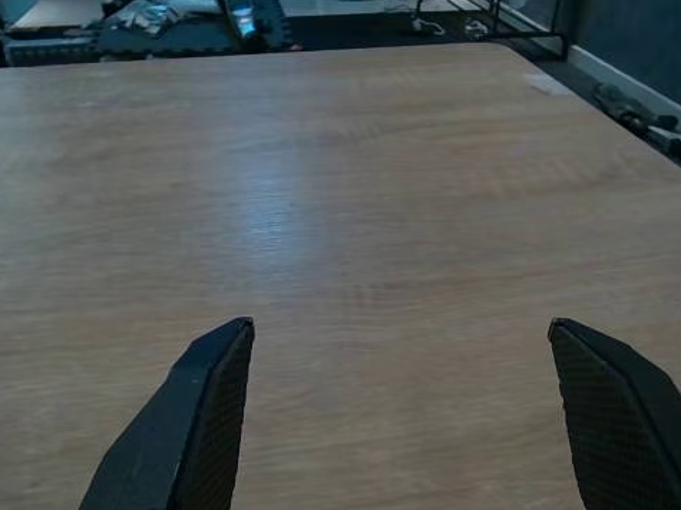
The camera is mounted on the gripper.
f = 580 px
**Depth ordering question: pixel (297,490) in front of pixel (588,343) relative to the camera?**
nope

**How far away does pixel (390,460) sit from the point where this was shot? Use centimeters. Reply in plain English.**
Roughly 19.3 cm.

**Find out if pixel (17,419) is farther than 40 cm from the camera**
nope

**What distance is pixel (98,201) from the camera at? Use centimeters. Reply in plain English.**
It's 32.7 cm away.

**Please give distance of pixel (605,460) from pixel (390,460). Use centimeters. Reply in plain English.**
Straight line: 11.8 cm.

